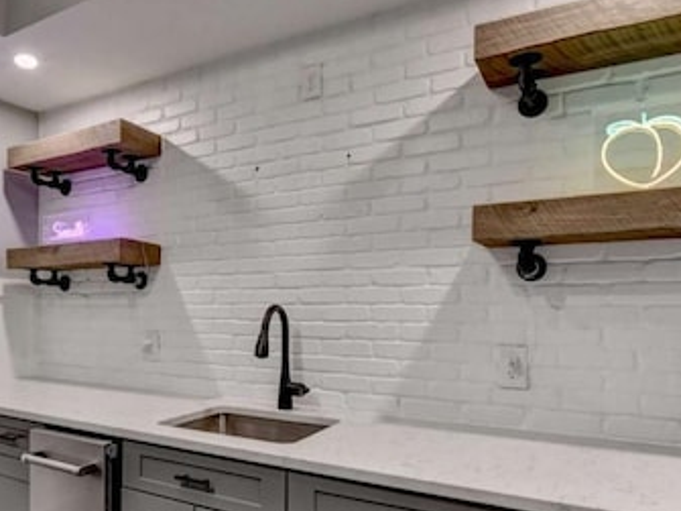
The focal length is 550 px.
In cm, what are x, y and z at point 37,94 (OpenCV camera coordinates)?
(-163, -85, 289)

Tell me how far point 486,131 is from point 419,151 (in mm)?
237

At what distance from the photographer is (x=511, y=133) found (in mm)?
1959

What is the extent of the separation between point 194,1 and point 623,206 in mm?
1628

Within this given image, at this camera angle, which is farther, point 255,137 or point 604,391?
point 255,137

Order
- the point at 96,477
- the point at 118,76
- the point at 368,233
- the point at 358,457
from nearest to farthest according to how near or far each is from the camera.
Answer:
the point at 358,457 < the point at 96,477 < the point at 368,233 < the point at 118,76

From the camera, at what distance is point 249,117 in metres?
2.45

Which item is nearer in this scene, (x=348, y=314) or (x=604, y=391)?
(x=604, y=391)

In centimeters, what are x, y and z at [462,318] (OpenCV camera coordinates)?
(42, 23, 196)

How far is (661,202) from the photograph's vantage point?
5.04 ft

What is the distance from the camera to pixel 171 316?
2.56m

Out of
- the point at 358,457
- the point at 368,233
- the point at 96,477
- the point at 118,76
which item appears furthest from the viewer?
the point at 118,76

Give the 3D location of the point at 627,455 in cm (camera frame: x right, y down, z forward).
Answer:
(79, 56, 156)

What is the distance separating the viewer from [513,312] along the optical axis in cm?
189

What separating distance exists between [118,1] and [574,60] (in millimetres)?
1593

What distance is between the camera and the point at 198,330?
2476mm

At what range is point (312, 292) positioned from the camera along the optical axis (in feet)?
7.30

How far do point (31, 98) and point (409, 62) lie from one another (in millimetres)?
2108

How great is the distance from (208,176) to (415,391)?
1339mm

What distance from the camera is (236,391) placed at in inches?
92.3

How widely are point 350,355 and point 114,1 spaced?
62.9 inches

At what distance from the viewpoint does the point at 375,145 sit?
2.16 metres
